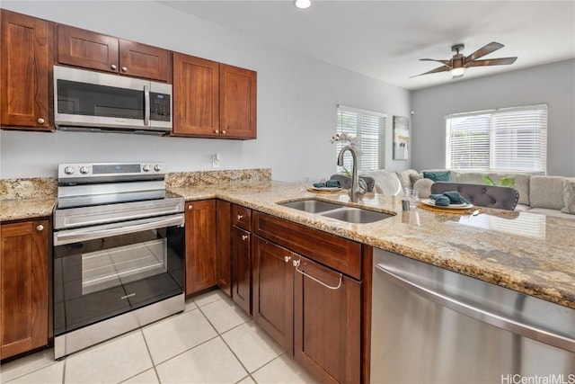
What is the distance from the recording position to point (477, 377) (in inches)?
34.8

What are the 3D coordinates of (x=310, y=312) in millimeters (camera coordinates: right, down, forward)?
(118, 618, 1397)

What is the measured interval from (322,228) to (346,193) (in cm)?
101

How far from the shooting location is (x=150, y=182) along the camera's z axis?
2.42 metres

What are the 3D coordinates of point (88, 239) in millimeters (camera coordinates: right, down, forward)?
(-1211, 290, 1655)

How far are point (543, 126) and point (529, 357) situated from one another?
5182 mm

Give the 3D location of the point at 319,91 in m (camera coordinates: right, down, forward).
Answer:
(0.47, -1.49, 4.02)

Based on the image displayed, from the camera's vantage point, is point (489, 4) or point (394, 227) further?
point (489, 4)

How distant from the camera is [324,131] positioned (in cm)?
414

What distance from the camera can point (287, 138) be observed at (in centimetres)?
363

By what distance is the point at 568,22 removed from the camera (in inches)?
117

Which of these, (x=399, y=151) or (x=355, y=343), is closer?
(x=355, y=343)

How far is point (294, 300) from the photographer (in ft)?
4.91

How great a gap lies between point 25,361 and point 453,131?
655 cm

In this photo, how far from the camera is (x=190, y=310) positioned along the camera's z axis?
2.18m

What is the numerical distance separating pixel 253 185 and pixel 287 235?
137 centimetres

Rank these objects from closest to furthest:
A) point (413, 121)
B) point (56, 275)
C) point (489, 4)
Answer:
1. point (56, 275)
2. point (489, 4)
3. point (413, 121)

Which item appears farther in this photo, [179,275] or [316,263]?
[179,275]

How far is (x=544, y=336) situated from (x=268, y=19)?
3.15 meters

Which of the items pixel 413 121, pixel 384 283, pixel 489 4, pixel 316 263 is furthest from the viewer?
pixel 413 121

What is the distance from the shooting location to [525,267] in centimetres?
77

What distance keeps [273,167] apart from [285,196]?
149cm

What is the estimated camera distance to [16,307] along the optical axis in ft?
5.05
